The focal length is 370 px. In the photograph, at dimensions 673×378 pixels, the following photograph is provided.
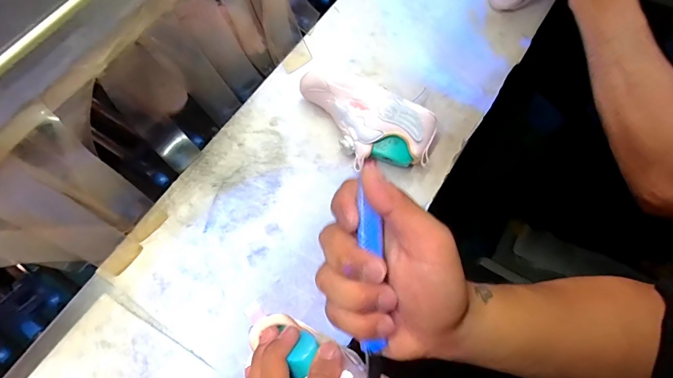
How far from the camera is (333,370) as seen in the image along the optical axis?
23.4 cm

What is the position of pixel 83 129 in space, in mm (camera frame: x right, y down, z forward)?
(-248, -59, 365)

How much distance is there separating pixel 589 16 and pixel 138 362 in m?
0.616

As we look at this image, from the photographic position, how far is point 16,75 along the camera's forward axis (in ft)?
0.906

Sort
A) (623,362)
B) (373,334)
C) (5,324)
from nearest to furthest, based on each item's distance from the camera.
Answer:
(373,334)
(623,362)
(5,324)

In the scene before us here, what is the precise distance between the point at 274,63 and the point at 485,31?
0.323 metres

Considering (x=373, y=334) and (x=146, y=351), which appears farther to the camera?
(x=146, y=351)

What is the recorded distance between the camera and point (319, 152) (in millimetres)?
500

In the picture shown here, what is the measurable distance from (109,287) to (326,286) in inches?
12.98

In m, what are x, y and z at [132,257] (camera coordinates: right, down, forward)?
(-0.247, 0.083, 0.450)

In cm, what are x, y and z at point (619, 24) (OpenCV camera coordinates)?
(28.8, -16.8, 37.9)

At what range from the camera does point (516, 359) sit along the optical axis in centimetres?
27.6

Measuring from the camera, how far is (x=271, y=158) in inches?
19.60

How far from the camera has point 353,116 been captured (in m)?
0.460

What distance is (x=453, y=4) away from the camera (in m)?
0.579

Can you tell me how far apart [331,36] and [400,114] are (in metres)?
0.205

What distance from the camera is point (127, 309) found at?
1.407 feet

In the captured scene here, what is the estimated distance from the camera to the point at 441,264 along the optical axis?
224 mm

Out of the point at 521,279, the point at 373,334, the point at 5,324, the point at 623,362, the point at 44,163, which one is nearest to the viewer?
the point at 373,334

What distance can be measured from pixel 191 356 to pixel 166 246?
5.17 inches

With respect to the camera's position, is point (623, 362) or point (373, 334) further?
point (623, 362)

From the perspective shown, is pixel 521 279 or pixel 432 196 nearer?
pixel 432 196

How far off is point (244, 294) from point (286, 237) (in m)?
0.082
